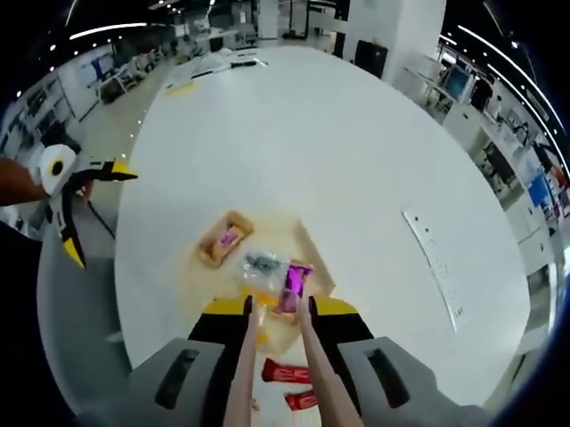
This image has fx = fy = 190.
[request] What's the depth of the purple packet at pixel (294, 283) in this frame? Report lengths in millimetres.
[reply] 241 millimetres.
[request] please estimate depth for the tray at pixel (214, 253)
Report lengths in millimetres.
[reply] 261 millimetres.
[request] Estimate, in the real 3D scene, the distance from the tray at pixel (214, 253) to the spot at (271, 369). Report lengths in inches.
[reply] 7.3 inches.
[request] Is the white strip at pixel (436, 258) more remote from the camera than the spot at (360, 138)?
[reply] No.
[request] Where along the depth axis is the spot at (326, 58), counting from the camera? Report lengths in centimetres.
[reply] 94.2 centimetres.
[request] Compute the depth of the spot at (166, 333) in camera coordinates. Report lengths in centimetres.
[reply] 21.1 centimetres.
